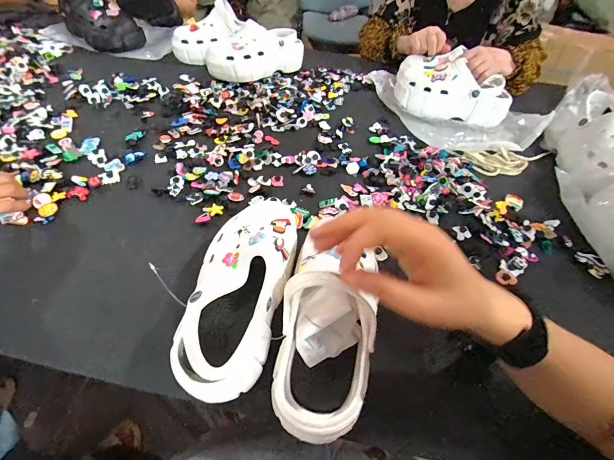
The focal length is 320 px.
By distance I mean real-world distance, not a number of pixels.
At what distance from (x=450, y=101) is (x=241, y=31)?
21.00 inches

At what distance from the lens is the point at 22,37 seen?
83.5cm

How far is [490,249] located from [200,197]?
1.551 feet

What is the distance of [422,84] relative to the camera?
70.6cm

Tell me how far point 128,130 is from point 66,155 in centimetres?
12.0

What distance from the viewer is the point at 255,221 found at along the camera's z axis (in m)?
0.411

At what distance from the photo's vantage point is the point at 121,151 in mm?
589

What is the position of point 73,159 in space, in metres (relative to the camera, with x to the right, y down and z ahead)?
(-0.418, -0.127, 0.566)

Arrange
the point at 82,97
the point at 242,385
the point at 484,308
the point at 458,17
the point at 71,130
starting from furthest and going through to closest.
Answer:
the point at 458,17 → the point at 82,97 → the point at 71,130 → the point at 242,385 → the point at 484,308

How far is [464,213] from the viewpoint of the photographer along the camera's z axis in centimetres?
53.9

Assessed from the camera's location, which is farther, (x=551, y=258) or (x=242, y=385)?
(x=551, y=258)

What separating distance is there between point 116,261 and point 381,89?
2.318ft

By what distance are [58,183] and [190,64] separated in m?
0.499

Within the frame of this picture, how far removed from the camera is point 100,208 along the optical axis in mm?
504

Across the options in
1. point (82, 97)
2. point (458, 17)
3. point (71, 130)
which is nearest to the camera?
point (71, 130)

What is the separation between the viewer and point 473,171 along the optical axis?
2.024 ft

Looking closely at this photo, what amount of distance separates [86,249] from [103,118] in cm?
34.6

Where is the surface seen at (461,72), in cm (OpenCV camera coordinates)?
(33.5, -34.3, 68.6)

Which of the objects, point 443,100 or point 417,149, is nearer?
point 417,149

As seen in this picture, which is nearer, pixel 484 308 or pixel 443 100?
pixel 484 308

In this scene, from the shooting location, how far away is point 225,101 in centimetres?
72.1

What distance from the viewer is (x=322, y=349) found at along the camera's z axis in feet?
0.988

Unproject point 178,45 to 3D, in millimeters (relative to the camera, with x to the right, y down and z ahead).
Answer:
(-331, -477, 816)
